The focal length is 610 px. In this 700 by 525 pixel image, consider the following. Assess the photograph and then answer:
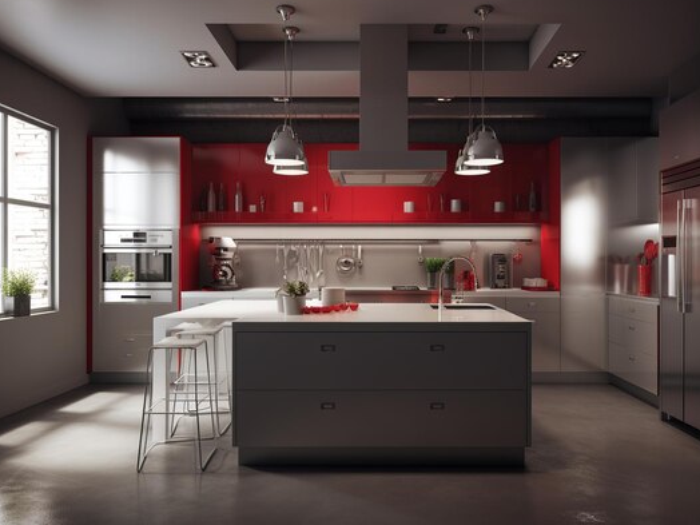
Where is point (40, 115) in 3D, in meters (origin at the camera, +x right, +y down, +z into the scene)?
(-2.72, -1.30, 5.40)

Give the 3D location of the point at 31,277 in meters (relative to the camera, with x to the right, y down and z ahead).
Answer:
(-2.72, 0.12, 5.24)

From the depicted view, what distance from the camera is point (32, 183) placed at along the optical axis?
5.51m

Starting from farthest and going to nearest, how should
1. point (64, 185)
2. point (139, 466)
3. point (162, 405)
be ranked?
1. point (64, 185)
2. point (162, 405)
3. point (139, 466)

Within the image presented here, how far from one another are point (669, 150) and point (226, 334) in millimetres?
3751

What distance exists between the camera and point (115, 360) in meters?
6.23

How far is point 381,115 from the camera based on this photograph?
14.2 ft

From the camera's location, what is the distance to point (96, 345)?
245 inches

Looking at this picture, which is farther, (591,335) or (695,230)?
(591,335)

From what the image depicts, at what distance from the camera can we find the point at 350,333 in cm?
365

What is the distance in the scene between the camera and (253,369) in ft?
12.0

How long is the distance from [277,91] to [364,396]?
3250mm

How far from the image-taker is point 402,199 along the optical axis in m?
6.74

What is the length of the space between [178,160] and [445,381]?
12.8 ft

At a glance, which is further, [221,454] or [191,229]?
[191,229]

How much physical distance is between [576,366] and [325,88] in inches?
148

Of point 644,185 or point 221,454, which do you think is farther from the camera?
point 644,185

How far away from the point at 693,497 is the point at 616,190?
3.66 meters

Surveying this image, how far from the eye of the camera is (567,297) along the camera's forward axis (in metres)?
6.20

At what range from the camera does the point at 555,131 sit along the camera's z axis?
6.75 meters

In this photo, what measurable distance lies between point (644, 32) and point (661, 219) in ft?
4.72

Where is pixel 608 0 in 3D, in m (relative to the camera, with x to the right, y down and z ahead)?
(1.62, -1.64, 3.76)

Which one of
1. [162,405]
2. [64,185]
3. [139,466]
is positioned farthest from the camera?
[64,185]
